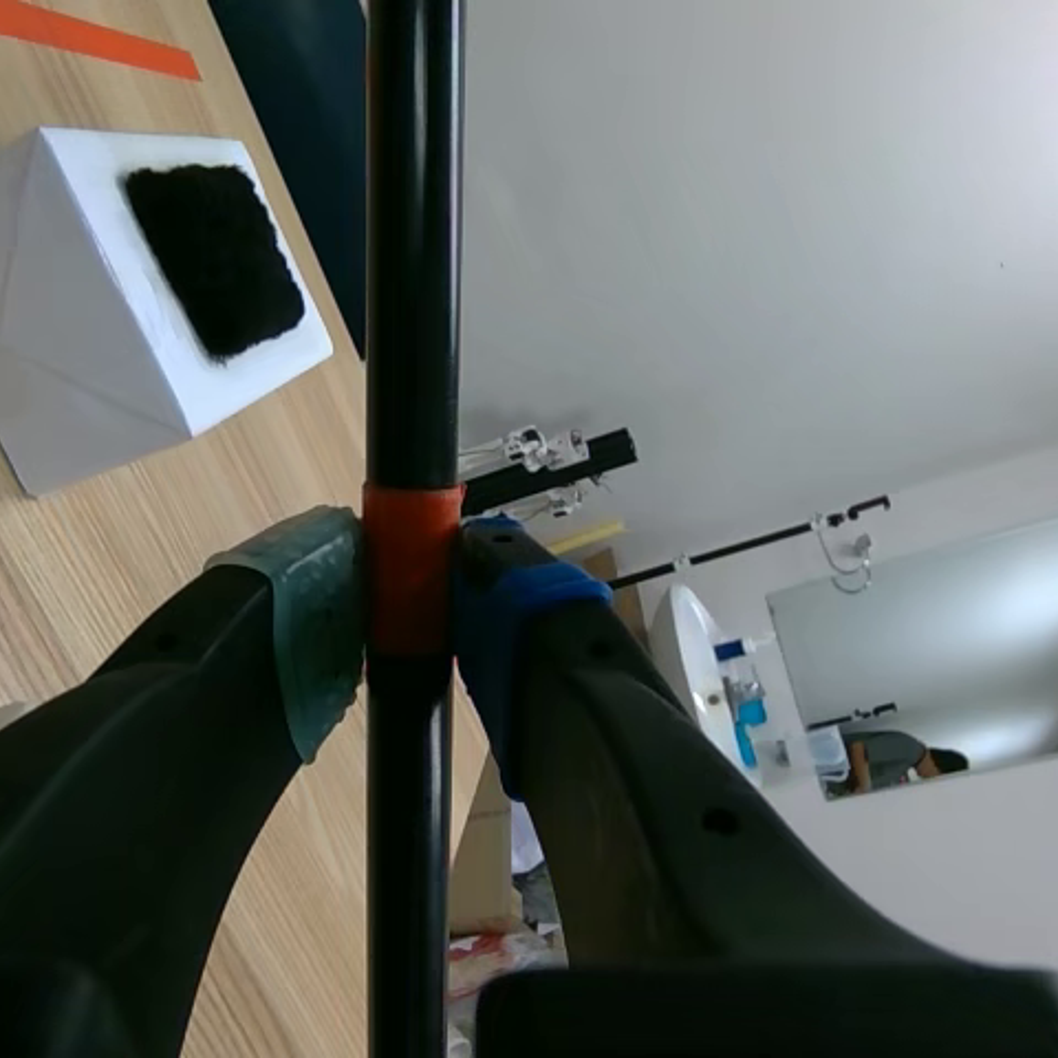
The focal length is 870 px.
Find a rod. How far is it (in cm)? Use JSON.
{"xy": [411, 265], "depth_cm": 10.7}
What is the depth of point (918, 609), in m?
2.38
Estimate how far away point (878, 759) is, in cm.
228.8
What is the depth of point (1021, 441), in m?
2.34
